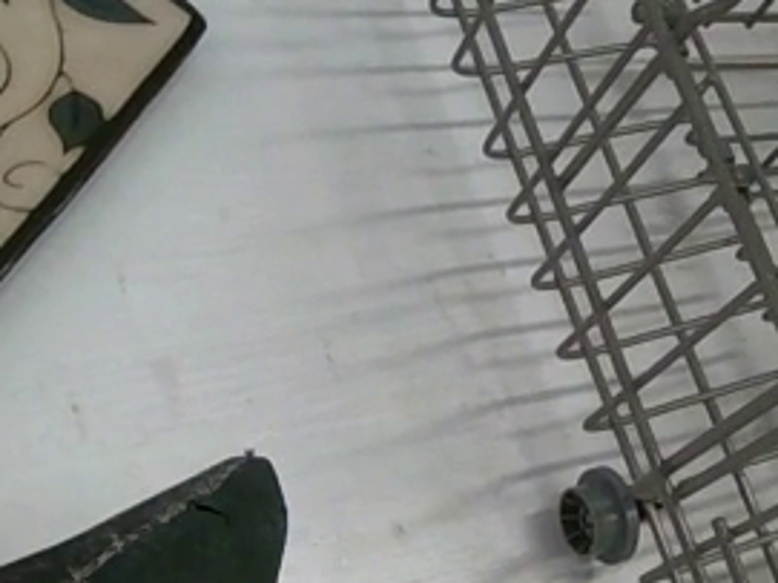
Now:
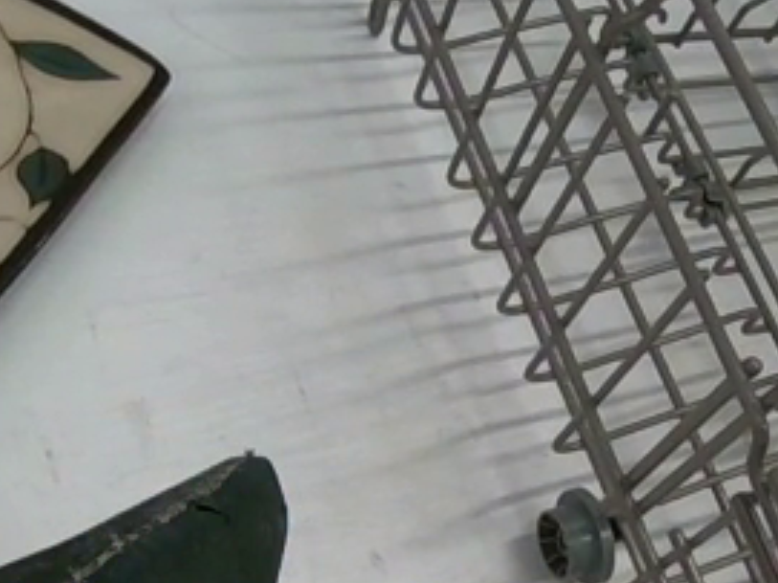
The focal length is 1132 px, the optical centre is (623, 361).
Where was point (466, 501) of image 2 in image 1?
[488, 475]
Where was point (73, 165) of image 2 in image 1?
[107, 111]
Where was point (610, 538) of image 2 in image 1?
[635, 518]
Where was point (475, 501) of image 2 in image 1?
[495, 474]
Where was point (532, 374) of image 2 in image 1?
[564, 352]
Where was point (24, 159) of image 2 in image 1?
[56, 101]
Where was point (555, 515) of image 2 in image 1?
[580, 493]
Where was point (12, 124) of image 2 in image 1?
[44, 64]
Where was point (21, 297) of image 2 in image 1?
[48, 244]
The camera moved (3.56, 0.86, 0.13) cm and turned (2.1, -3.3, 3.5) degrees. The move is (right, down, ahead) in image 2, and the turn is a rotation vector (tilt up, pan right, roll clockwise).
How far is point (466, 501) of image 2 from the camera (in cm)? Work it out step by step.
In image 1: (488, 475)
Lens distortion: small
Without the rotation = (488, 475) rotated by (-2.1, 3.3, -3.5) degrees = (562, 522)
Parallax in x = 562 - 466 = 96 px
Pixels from centre = 562 - 623 = -61 px
Depth = (focal length × move right - pixels from centre × move ahead) / parallax = (1132 × 3.56 - (-61) × 0.13) / 96 = (4029.92 - (-7.93)) / 96 = 4037.85 / 96 = 42.1 cm
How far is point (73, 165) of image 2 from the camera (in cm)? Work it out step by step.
In image 1: (107, 111)
Lens distortion: small
Without the rotation = (107, 111) rotated by (-2.1, 3.3, -3.5) degrees = (174, 189)
Parallax in x = 174 - 73 = 101 px
Pixels from centre = 174 - 623 = -449 px
Depth = (focal length × move right - pixels from centre × move ahead) / parallax = (1132 × 3.56 - (-449) × 0.13) / 101 = (4029.92 - (-58.37)) / 101 = 4088.29 / 101 = 40.5 cm
